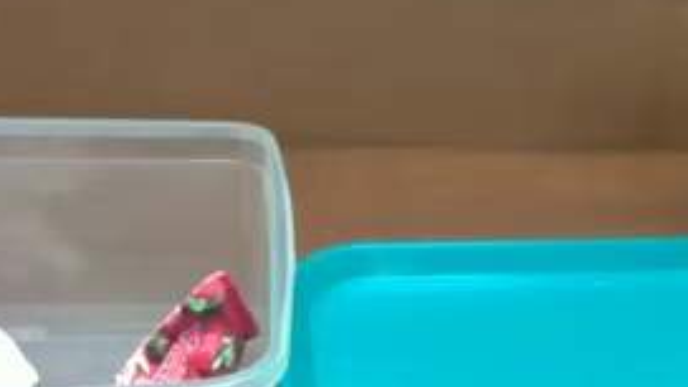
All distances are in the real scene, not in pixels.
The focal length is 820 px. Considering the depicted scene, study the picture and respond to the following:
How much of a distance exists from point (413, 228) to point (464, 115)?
14.4cm

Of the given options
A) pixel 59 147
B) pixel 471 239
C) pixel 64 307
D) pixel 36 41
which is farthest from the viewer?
pixel 36 41

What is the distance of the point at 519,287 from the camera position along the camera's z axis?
44.3cm

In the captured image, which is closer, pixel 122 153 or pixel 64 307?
pixel 122 153

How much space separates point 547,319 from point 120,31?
1.144ft

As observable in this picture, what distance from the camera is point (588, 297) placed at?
0.44m

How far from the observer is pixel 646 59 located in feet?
1.98

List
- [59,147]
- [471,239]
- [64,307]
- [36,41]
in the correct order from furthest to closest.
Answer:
1. [36,41]
2. [471,239]
3. [64,307]
4. [59,147]

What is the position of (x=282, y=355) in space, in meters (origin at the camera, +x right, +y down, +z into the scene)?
(-0.015, 0.043, 0.223)

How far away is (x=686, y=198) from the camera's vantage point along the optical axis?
1.846 ft

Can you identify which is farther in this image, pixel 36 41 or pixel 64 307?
pixel 36 41

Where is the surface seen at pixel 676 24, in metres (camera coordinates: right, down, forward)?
(0.249, -0.129, 0.593)

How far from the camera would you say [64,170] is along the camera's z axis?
0.37m

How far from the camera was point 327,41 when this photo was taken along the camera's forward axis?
596 mm

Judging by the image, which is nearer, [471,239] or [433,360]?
[433,360]

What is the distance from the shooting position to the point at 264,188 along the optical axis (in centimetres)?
32.6

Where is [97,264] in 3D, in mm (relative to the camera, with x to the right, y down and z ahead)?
(-106, 33, 393)

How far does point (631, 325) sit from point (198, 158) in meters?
0.23

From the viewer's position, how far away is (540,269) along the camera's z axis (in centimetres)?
45.6

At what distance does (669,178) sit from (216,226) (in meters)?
0.36

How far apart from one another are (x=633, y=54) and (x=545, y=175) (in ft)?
0.39

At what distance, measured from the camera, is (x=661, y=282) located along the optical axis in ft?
1.47

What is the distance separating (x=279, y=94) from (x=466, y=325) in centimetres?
26.2
